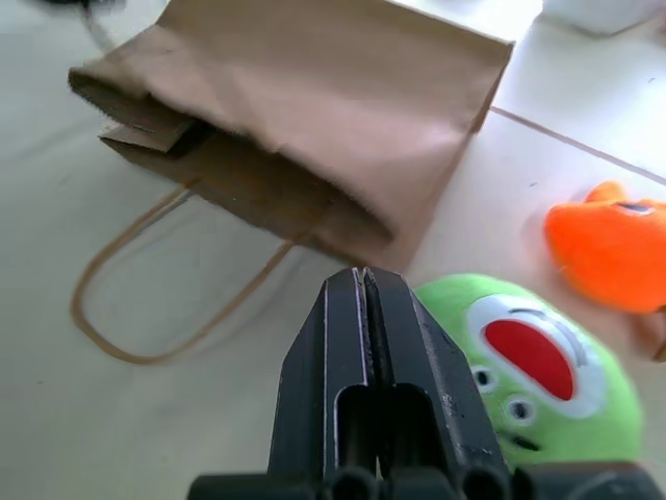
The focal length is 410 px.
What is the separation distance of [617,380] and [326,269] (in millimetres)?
126

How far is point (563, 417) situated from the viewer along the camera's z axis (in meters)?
0.133

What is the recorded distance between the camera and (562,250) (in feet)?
0.681

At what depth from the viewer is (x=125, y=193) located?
0.753 feet

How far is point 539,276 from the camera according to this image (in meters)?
0.206

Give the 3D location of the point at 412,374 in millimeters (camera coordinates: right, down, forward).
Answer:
(13, 19, 62)

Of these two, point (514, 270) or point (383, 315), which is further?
point (514, 270)

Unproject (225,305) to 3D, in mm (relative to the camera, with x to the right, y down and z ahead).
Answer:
(-47, 27, 192)

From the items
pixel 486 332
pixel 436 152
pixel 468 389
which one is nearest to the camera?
pixel 468 389

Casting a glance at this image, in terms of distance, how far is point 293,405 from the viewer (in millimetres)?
62

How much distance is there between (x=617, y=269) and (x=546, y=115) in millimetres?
141

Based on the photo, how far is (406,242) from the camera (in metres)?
0.213

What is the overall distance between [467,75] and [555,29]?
19.8cm

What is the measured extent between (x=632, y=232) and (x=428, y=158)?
0.099 m

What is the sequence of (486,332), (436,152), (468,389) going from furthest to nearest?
(436,152), (486,332), (468,389)

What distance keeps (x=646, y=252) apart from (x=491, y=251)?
0.215ft

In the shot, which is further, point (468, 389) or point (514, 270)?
point (514, 270)

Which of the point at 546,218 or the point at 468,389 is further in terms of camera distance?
the point at 546,218

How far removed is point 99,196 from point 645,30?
0.460 meters

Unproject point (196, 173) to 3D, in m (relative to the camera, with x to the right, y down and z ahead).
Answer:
(-0.074, -0.043, 0.236)

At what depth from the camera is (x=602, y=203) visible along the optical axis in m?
0.202

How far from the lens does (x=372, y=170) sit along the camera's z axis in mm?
190

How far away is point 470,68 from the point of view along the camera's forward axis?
0.233m
